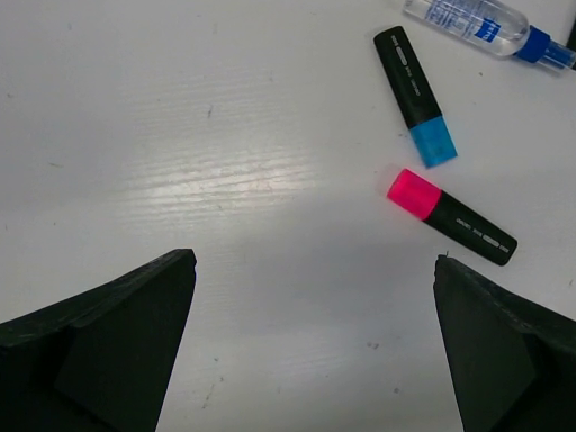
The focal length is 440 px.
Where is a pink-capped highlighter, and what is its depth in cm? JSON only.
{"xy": [413, 192], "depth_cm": 31.8}
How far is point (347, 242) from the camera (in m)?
0.331
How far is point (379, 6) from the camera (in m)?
0.327
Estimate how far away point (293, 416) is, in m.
0.332
